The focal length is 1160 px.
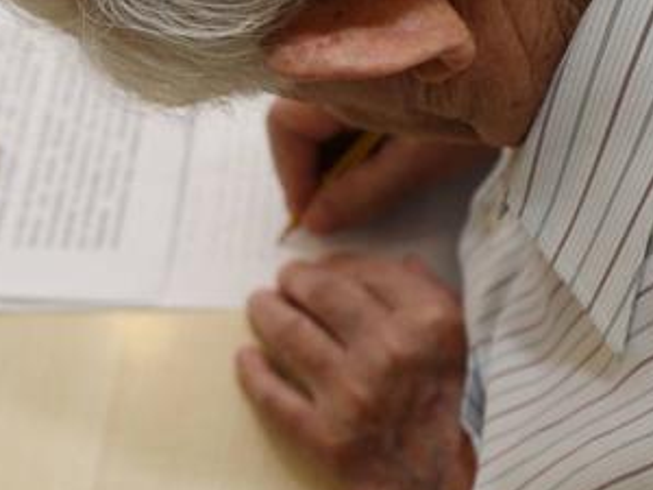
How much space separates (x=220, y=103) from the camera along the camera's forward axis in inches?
26.0

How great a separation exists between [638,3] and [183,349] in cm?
37

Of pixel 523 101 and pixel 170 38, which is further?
pixel 523 101

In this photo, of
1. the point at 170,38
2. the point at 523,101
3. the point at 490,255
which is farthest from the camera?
the point at 490,255

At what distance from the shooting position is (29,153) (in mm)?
868

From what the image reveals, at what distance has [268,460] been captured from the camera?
0.74 m

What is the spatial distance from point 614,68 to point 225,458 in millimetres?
336

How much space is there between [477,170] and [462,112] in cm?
23

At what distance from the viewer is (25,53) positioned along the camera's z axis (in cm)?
92

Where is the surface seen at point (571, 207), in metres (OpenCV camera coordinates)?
(0.14, -0.02, 0.67)

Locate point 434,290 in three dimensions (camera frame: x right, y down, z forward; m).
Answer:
(0.07, 0.03, 0.80)

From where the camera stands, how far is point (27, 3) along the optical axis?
0.59 m

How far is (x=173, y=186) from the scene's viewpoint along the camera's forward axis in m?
0.85

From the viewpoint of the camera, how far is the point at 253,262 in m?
0.83

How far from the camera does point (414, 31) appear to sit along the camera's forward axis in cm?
55

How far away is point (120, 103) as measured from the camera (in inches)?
34.1

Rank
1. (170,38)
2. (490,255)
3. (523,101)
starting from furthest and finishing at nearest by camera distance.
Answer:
1. (490,255)
2. (523,101)
3. (170,38)

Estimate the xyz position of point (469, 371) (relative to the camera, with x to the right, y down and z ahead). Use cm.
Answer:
(9, 8, 79)

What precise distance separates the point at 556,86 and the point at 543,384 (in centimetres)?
19

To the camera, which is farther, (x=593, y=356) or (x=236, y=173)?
(x=236, y=173)

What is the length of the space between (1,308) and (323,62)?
363 mm

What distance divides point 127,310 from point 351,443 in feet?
0.61
